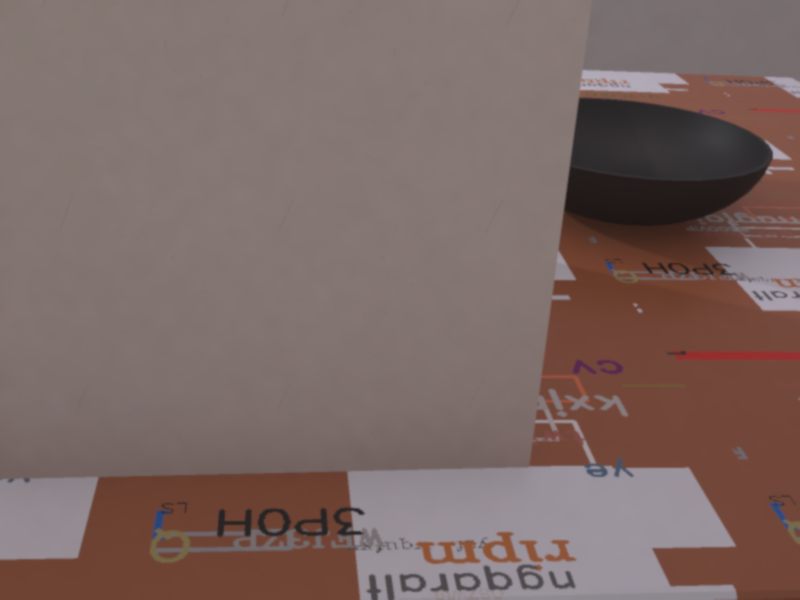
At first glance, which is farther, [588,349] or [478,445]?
[588,349]

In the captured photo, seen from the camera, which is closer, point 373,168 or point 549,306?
point 373,168

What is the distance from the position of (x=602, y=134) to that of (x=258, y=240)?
474 mm

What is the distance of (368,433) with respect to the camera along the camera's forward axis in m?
0.423

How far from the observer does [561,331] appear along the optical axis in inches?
21.83

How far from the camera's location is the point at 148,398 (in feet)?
1.323

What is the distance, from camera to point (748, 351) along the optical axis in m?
0.547

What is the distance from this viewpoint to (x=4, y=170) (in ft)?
1.177

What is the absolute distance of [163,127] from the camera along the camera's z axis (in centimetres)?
35.9

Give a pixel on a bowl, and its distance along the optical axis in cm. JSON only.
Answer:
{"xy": [658, 154], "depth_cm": 78.6}

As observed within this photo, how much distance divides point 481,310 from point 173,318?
0.376 ft

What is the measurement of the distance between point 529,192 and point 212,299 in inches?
4.78

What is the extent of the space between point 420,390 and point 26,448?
0.498ft

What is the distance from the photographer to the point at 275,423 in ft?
1.362

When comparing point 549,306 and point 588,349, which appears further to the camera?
point 588,349

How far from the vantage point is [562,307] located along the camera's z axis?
58.1 centimetres

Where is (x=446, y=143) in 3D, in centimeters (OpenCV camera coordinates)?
(1.6, -5.5, 37.4)

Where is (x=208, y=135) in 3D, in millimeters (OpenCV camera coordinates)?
(-65, -56, 362)
